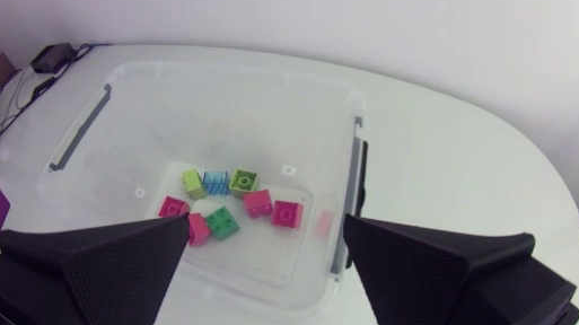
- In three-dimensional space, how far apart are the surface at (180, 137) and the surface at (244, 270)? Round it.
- 20 centimeters
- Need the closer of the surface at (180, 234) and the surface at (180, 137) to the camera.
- The surface at (180, 234)
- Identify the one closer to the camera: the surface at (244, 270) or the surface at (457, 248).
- The surface at (457, 248)
